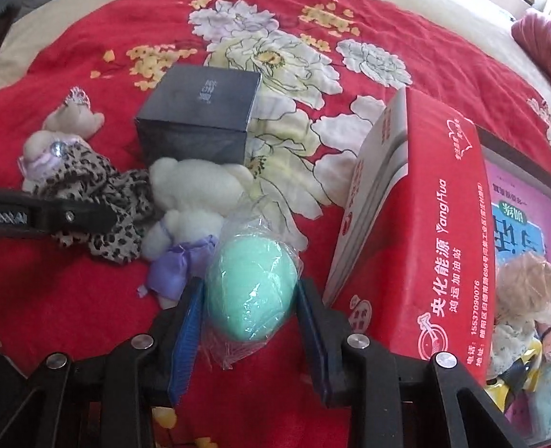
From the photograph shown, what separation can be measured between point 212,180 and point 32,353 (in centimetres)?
18.1

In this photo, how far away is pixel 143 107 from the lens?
0.17 metres

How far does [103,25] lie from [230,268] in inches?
16.55

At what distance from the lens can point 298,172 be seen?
22.8cm

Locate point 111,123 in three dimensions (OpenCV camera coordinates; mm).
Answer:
(-149, -91, 230)

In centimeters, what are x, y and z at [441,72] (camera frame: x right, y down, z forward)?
(25.7, -22.4, 35.6)

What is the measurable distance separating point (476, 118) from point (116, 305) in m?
0.44

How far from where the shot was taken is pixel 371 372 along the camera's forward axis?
6.6 centimetres

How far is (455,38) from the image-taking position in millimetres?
426

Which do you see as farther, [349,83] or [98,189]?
[349,83]

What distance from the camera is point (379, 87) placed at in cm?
30.4

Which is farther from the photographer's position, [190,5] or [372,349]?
[190,5]

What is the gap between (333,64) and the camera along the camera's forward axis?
31.6cm

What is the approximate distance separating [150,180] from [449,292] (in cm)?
17.9

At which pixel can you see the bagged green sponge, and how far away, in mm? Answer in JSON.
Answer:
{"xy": [251, 292], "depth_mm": 107}

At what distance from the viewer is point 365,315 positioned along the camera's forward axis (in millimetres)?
113

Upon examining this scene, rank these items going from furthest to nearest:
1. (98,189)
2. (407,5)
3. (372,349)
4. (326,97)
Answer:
(407,5) > (326,97) > (98,189) > (372,349)

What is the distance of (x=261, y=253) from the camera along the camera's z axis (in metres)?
0.12
